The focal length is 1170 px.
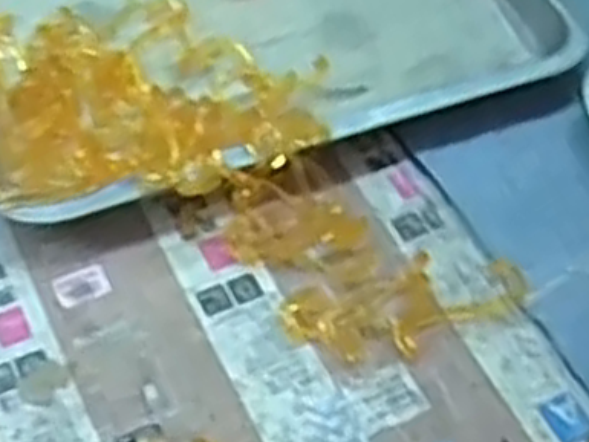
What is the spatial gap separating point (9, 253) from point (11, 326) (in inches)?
1.54

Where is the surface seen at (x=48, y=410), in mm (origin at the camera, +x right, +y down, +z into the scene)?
(-98, 76, 461)

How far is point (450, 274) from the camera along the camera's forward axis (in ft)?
1.690

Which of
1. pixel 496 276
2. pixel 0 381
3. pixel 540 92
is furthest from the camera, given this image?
pixel 540 92

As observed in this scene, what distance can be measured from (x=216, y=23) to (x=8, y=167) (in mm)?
145

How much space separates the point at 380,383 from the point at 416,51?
18.9 centimetres

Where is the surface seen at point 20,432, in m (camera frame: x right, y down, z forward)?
(-0.107, 0.083, 0.454)

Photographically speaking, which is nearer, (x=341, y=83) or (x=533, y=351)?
(x=533, y=351)

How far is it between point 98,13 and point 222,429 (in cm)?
24.5

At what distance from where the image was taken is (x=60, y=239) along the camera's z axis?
0.511m

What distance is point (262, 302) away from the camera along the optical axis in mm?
500

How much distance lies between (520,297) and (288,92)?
0.145 metres

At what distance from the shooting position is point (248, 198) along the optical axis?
51.0 cm

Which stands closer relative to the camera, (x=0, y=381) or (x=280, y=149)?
(x=0, y=381)

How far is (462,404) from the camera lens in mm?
480

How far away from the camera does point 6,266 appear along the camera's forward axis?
0.500m

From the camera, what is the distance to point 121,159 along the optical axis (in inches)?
20.08

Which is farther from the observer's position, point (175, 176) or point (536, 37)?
point (536, 37)

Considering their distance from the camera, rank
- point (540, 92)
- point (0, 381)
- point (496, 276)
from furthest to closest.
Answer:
point (540, 92), point (496, 276), point (0, 381)

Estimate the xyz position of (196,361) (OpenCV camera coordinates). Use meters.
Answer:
(-0.040, 0.058, 0.480)

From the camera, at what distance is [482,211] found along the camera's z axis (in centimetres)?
53.1

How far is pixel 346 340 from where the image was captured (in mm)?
491

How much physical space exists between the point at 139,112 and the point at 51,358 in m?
0.128
